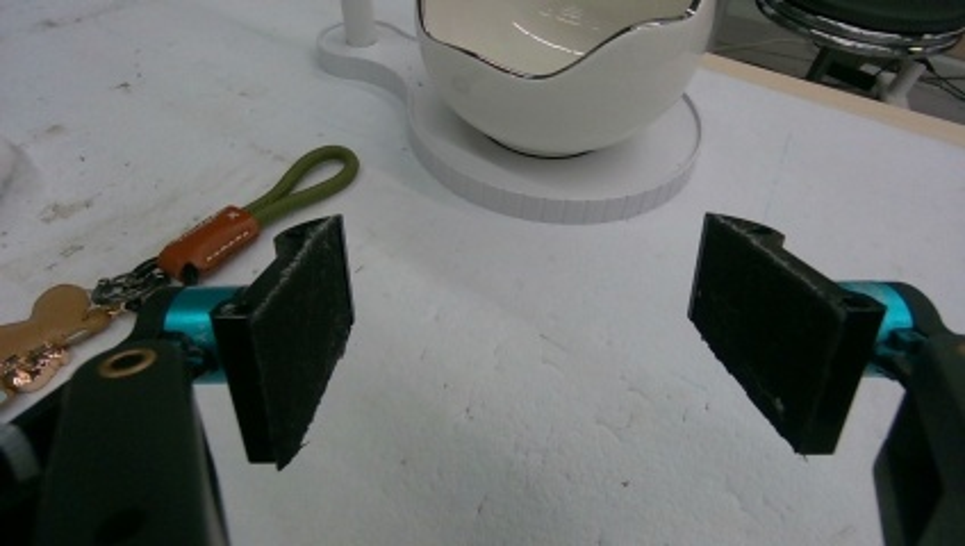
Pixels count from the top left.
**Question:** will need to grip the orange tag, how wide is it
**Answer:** 19 millimetres.

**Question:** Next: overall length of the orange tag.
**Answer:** 41 millimetres.

